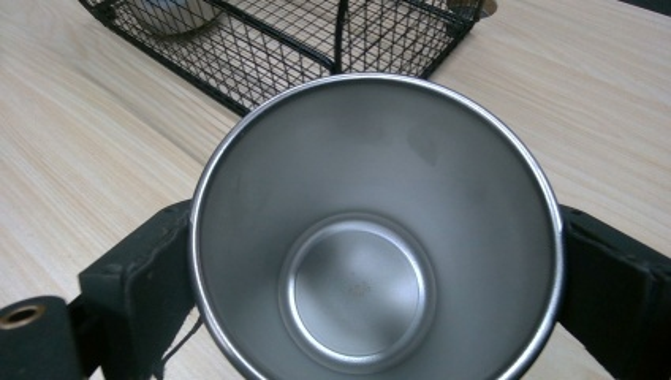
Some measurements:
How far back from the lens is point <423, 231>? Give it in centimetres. 11 centimetres
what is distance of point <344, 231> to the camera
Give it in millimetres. 123 millimetres
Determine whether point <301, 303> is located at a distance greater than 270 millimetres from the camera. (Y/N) N
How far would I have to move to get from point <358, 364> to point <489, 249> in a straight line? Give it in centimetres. 5 centimetres
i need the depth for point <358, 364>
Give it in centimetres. 10 centimetres
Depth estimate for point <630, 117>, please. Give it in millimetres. 261 millimetres
